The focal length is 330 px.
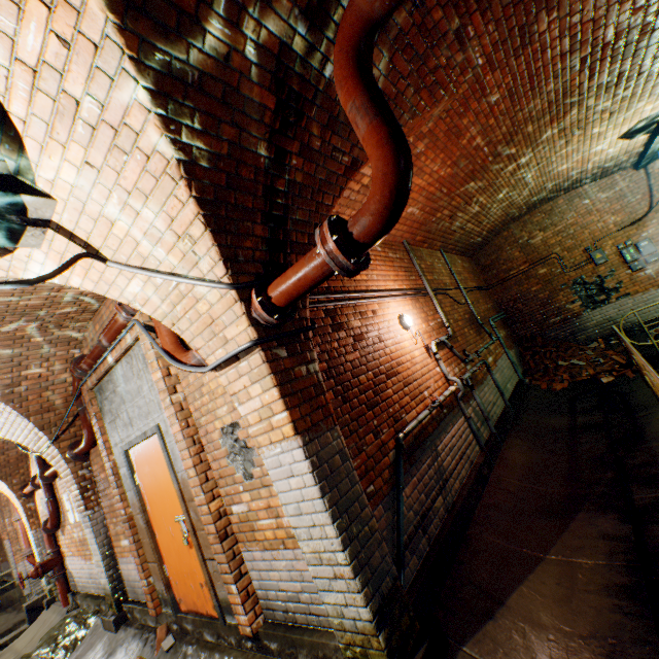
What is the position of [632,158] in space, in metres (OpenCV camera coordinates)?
(7.11, -4.02, 7.72)

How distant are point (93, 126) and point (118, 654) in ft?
21.3

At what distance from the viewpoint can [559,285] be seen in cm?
966

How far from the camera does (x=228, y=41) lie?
183 centimetres

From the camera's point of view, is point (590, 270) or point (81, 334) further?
point (590, 270)

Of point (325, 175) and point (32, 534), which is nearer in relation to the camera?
point (325, 175)

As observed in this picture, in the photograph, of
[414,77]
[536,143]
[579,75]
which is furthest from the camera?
[536,143]

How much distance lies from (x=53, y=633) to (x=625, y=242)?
15.6 m

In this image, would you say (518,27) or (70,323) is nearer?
(518,27)

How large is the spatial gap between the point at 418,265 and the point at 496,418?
10.7ft

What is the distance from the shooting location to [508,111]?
4.28 m

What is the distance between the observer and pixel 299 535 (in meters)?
2.48

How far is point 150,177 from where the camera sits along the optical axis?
1.96 m

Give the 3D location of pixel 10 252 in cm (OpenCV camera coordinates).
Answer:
(-243, -59, 252)

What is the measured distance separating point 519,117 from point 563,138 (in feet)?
6.17

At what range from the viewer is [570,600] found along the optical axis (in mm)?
2648

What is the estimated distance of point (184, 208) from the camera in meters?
2.05

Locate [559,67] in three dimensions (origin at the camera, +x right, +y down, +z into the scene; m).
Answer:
(2.65, -3.01, 3.79)

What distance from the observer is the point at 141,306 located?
2.72 metres

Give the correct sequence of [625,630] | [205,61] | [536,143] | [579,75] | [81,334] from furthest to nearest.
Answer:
[536,143]
[81,334]
[579,75]
[625,630]
[205,61]

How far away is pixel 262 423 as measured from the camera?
252 centimetres

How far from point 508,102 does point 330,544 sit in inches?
203

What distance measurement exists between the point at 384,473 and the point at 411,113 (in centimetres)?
356
